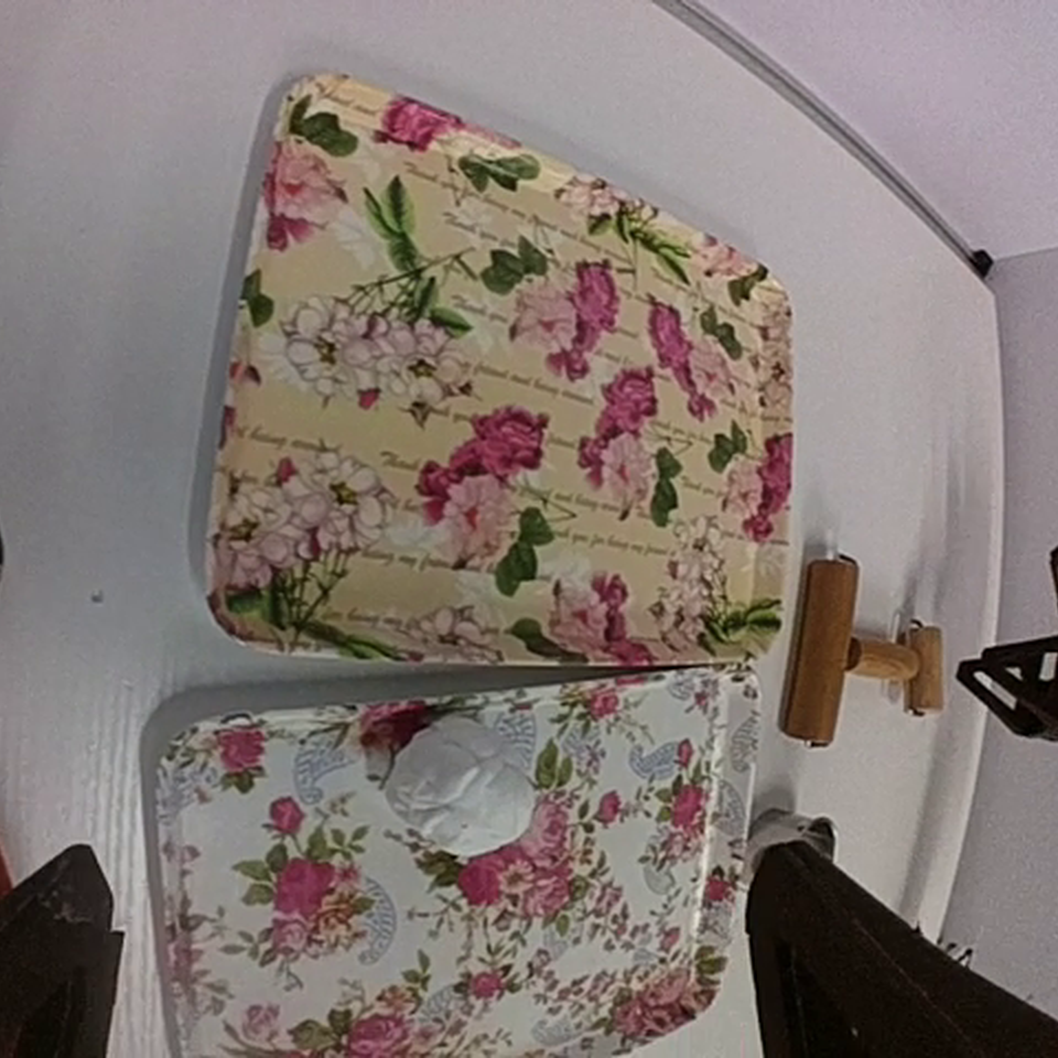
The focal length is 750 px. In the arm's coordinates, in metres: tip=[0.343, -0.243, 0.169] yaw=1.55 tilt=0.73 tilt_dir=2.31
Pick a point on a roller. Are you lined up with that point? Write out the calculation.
Roller: pixel (827, 651)
Spot straight below the gripper: (169, 688)
Error right in the image ~ 0.344 m
Error up in the image ~ -0.015 m (measured parallel to the ground, though from here the point appears above the landing spot)
Image right, in the arm's axes = (cos(yaw), sin(yaw)) = (cos(1.55), sin(1.55)) = (0.021, 1.000)
Image up, in the arm's axes = (-sin(yaw), cos(yaw)) = (-1.000, 0.021)
Move = error right * image right + error up * image up = 0.344 * (0.021, 1.000) + (-0.015) * (-1.000, 0.021) = (0.022, 0.344) m
Target = tip + move = (0.343, -0.243) + (0.022, 0.344) = (0.365, 0.101) m
Distance to move = sqrt(0.022**2 + 0.344**2) = 0.345 m
Lined up (within 0.02 m)? 0.345 >= 0.02, so no
